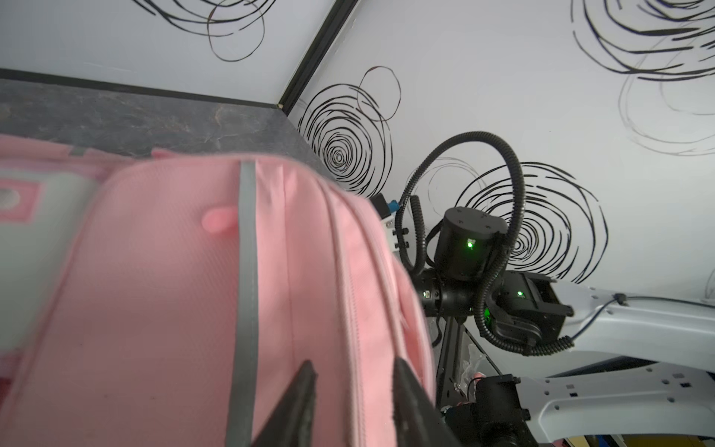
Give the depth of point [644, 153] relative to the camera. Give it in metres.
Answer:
I'd estimate 0.458 metres.
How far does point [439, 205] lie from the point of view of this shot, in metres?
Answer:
I'd estimate 0.647 metres.
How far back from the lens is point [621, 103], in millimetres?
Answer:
Maybe 454 millimetres.
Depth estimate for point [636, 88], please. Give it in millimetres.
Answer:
Somewhere near 441 millimetres.
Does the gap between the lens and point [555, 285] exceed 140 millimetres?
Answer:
yes
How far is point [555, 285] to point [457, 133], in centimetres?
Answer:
~40.2 centimetres
